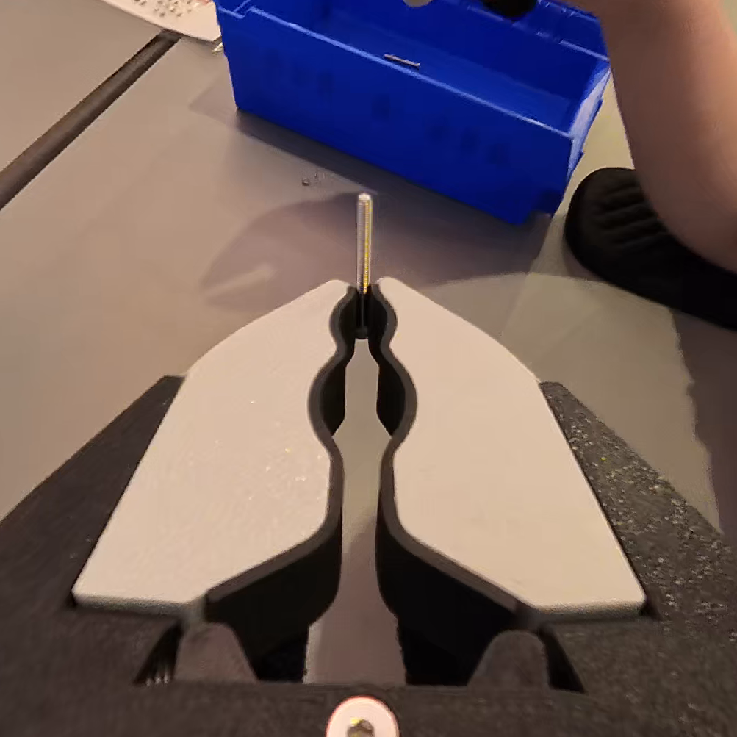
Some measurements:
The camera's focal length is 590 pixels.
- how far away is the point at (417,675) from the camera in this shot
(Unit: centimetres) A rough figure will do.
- About 31 cm.
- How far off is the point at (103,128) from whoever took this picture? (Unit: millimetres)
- The point at (103,128) sits about 463 mm away.
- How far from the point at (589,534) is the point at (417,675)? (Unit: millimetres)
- I get 273 mm.
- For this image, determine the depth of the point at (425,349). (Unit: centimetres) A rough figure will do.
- Its depth is about 10 cm.
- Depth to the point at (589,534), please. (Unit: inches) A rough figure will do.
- Maybe 3 in.
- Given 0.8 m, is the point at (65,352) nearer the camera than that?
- yes
